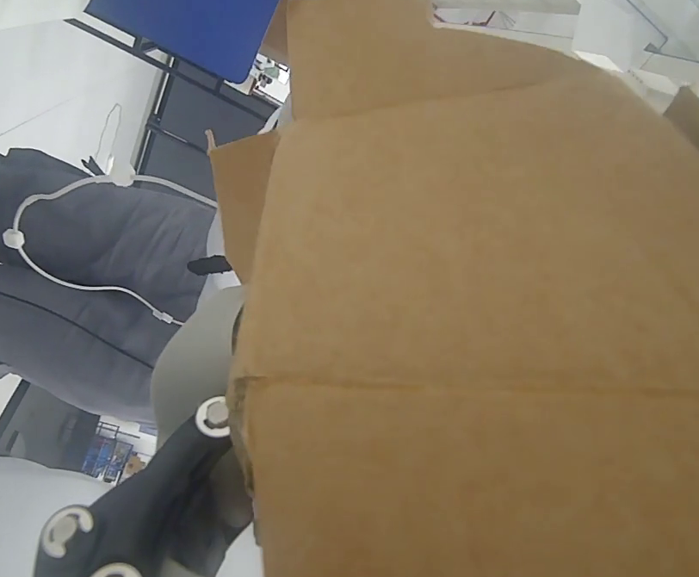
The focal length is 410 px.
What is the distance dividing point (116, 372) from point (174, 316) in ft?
0.456

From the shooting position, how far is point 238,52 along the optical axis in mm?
556

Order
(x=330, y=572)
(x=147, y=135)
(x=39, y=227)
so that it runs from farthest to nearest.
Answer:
1. (x=147, y=135)
2. (x=39, y=227)
3. (x=330, y=572)

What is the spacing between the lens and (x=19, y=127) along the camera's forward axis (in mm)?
1579

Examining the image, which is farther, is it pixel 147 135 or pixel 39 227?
pixel 147 135

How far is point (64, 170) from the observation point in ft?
2.323

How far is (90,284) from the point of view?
26.63 inches

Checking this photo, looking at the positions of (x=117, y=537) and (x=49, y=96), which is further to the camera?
(x=49, y=96)

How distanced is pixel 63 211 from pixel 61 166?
0.116 meters

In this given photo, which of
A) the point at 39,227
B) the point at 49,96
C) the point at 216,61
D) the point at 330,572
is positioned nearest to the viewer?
the point at 330,572

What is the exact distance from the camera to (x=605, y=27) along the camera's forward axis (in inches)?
213.91

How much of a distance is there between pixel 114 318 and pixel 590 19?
6.538 meters

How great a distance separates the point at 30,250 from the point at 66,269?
7.1cm

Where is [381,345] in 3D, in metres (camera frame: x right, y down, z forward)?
(0.005, 0.009, 0.067)

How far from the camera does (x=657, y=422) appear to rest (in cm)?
6.2

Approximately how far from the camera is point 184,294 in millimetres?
703

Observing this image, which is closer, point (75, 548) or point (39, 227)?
point (75, 548)

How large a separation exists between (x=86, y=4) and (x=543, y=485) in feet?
1.907

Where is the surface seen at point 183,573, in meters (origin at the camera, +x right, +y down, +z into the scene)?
(-0.025, 0.044, 0.055)

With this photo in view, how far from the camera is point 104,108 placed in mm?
2704

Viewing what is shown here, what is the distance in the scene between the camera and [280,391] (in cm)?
6.2

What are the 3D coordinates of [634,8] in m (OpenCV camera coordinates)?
(3.280, -3.233, 5.341)

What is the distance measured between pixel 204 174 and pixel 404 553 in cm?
438.3
